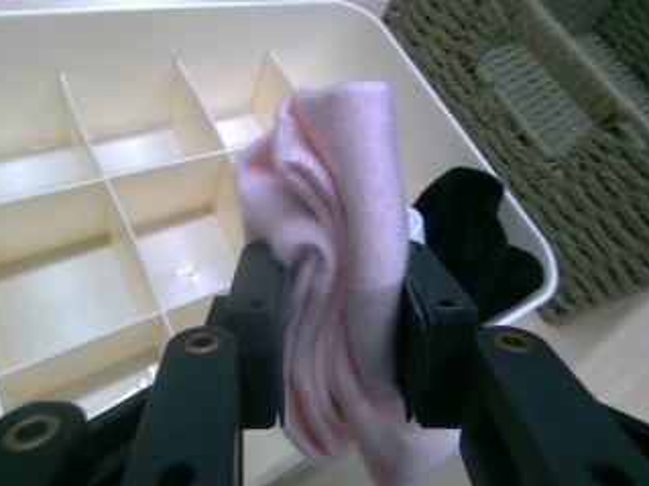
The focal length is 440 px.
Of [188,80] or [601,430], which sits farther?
[188,80]

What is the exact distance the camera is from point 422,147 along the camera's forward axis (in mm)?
261

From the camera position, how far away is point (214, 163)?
211 mm

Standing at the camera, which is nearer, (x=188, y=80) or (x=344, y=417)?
(x=344, y=417)

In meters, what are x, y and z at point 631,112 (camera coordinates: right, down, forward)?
(0.156, -0.066, 0.235)

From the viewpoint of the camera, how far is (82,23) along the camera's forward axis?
0.182m

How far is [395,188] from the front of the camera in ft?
0.271

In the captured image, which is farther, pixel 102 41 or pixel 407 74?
pixel 407 74

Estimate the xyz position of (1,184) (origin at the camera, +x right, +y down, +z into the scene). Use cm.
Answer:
(-15.9, -2.9, 20.5)

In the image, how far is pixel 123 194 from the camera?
0.631 ft

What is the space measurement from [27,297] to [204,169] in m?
0.099

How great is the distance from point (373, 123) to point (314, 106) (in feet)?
0.039

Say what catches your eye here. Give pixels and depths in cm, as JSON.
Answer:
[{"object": "folded pink sock", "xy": [338, 265], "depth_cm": 9.0}]

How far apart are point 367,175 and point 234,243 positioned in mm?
165

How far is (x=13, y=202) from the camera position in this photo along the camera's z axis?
16.0 cm

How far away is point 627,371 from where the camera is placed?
0.317 metres

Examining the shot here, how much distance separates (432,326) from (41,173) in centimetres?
22.1

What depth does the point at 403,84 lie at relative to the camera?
258mm
